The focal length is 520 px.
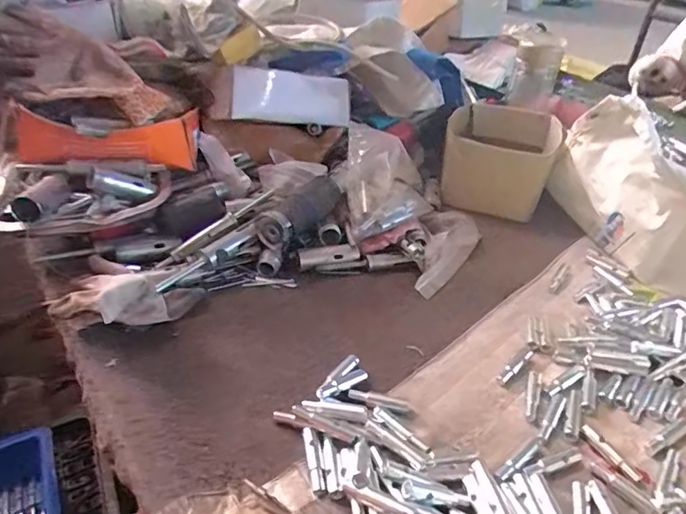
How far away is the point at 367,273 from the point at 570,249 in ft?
0.88

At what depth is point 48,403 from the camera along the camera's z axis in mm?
990

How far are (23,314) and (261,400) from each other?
1032 millimetres

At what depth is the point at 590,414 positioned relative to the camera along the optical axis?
439mm

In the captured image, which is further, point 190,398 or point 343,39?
point 343,39

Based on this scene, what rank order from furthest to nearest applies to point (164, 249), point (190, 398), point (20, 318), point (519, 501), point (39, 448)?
point (20, 318), point (39, 448), point (164, 249), point (190, 398), point (519, 501)

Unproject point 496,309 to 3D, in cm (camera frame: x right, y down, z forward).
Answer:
(16.2, 5.6, 54.6)

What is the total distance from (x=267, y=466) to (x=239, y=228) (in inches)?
10.44

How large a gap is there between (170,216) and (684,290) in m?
0.58

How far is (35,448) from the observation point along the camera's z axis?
2.041 ft

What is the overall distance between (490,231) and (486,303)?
16.0 centimetres

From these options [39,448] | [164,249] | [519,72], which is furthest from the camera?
[519,72]

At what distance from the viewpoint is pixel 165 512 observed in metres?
0.34

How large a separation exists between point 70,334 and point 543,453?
1.358 ft

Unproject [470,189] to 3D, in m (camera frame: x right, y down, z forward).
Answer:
(0.176, -0.093, 0.711)

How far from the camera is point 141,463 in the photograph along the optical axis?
1.201ft

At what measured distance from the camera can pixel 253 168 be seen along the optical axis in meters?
0.65

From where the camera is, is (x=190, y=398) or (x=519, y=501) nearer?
(x=519, y=501)

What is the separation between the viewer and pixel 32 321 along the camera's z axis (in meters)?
1.20

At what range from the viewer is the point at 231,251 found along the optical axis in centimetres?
54.8

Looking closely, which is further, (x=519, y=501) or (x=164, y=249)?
(x=164, y=249)

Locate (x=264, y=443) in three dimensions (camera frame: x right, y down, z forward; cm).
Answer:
(-5.9, 14.0, 38.8)

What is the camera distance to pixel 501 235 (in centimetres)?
67.8
